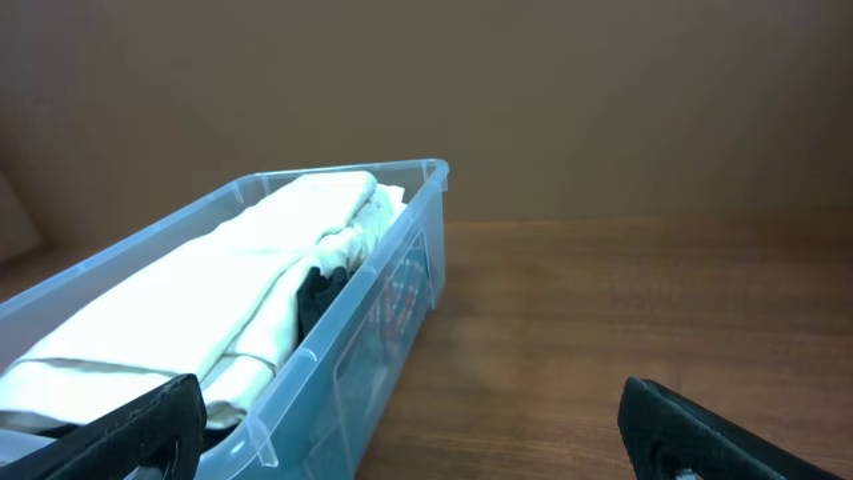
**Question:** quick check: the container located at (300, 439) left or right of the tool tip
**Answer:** left

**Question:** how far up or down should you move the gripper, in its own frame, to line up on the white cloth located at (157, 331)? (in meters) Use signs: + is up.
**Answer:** -0.086

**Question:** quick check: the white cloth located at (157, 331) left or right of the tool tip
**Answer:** left

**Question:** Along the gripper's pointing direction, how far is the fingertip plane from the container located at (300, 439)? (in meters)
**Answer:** 0.070

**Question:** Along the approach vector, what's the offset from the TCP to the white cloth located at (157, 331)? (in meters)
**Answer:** 0.138

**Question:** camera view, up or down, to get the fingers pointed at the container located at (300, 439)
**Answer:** down

